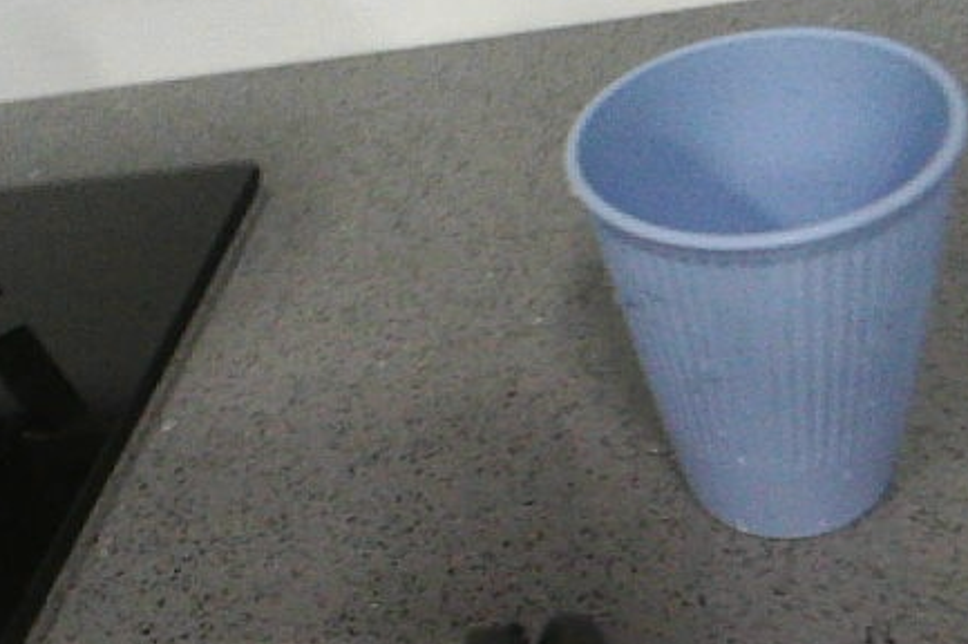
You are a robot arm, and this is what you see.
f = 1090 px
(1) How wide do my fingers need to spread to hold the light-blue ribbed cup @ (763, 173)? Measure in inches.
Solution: approx. 2.8 in
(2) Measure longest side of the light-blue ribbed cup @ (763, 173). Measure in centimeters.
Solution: approx. 11.4 cm
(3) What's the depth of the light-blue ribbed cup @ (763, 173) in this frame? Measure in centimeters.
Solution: approx. 27.5 cm
